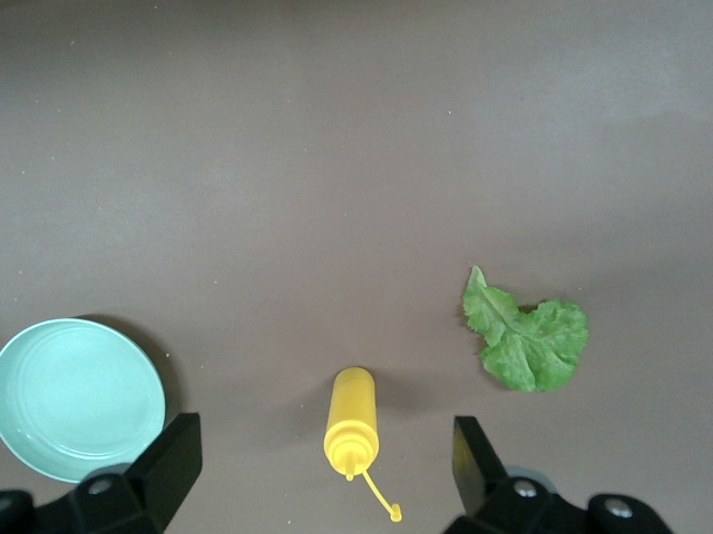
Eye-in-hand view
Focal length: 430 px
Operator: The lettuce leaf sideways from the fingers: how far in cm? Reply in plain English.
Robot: Measured left/right from the fingertips, the lettuce leaf sits 21.2 cm right.
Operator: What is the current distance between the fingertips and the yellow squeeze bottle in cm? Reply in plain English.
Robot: The gap from the gripper tips to the yellow squeeze bottle is around 21.4 cm.
